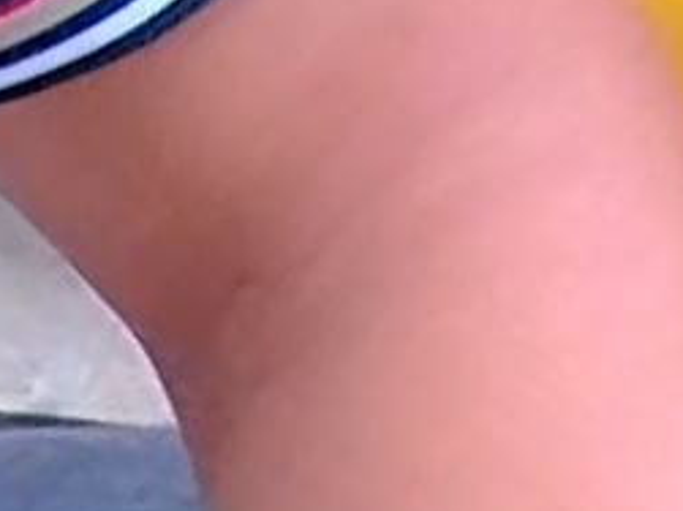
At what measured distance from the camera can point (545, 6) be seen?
20.7 centimetres

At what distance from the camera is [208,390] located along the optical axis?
209 millimetres

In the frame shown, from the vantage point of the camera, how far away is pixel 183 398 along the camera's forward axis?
0.213 meters

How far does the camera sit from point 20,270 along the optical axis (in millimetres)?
959

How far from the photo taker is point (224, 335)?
0.204 meters

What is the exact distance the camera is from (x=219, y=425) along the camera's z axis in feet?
0.683

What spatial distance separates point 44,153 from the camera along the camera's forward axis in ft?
0.707

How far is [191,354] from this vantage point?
0.690 ft

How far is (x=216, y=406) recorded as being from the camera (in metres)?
0.208
